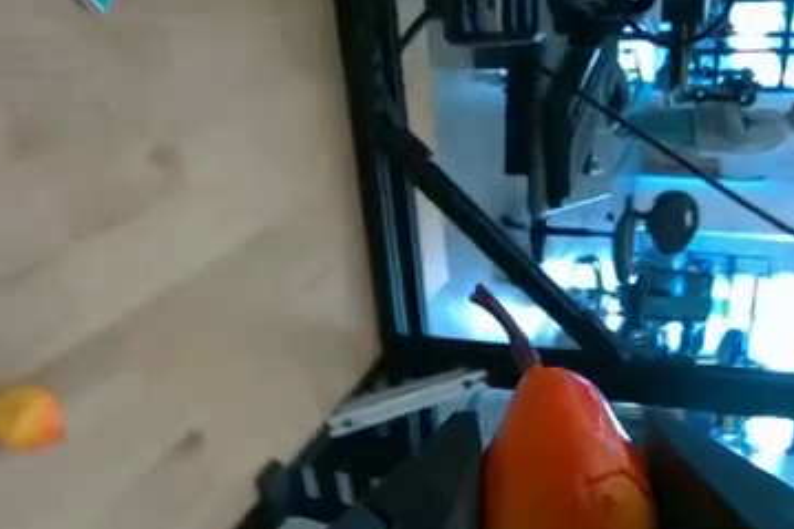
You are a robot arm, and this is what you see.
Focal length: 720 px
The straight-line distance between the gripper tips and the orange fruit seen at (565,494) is 1.9 centimetres.
